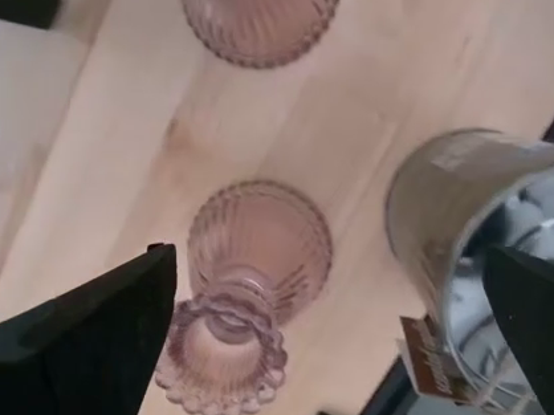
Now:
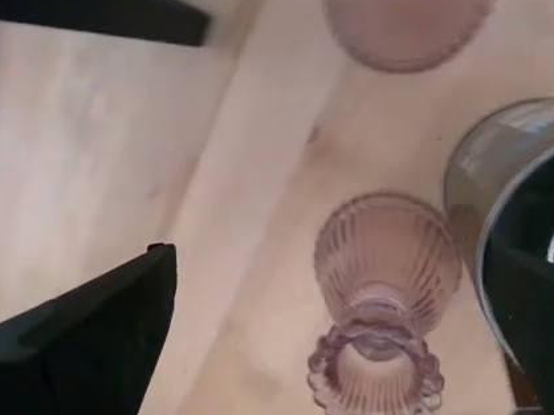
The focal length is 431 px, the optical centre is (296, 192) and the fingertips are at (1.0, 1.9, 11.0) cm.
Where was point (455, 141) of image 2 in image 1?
[312, 135]
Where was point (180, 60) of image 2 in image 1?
[28, 42]
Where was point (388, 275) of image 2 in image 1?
[257, 261]
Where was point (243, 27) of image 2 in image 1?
[96, 12]
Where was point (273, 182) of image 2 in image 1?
[131, 174]
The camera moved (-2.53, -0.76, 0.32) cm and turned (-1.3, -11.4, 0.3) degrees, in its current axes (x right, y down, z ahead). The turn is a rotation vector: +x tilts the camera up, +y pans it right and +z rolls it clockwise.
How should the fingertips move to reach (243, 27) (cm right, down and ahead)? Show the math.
In image 1: (96, 12)
Lens distortion: small
Corrected for the turn = (96, 12) rotated by (1.3, 11.4, -0.3) degrees = (190, 14)
Disparity in x = 190 - 243 = -53 px
Pixels from centre = 190 - 296 = -106 px
Depth = (focal length * move right - pixels from centre * move ahead) / disparity = (431 * (-2.53) - (-106) * 0.32) / (-53) = (-1090.43 - (-33.92)) / (-53) = -1056.51 / (-53) = 19.9 cm
Right of the camera = (x - centre x) * depth / focal length = (243 - 296) * 19.9 / 431 = -2.4 cm
Down from the camera = (y - centre y) * depth / focal length = (27 - 192) * 19.9 / 431 = -7.6 cm
Offset = (right, down, depth) - fingertips = (-2.4, -7.6, 19.9) - (1.0, 1.9, 11.0) = (-3.4, -9.5, 8.9) cm
Would the fingertips close on that exact spot? no
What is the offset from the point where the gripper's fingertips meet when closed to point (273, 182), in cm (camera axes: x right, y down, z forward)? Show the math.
In image 1: (131, 174)
Lens distortion: small
Corrected for the turn = (131, 174) rotated by (1.3, 11.4, -0.3) degrees = (223, 166)
Disparity in x = 223 - 273 = -50 px
Pixels from centre = 223 - 296 = -73 px
Depth = (focal length * move right - pixels from centre * move ahead) / disparity = (431 * (-2.53) - (-73) * 0.32) / (-50) = (-1090.43 - (-23.36)) / (-50) = -1067.07 / (-50) = 21.3 cm
Right of the camera = (x - centre x) * depth / focal length = (273 - 296) * 21.3 / 431 = -1.1 cm
Down from the camera = (y - centre y) * depth / focal length = (182 - 192) * 21.3 / 431 = -0.5 cm
Offset = (right, down, depth) - fingertips = (-1.1, -0.5, 21.3) - (1.0, 1.9, 11.0) = (-2.1, -2.4, 10.3) cm
Would the fingertips close on that exact spot? no
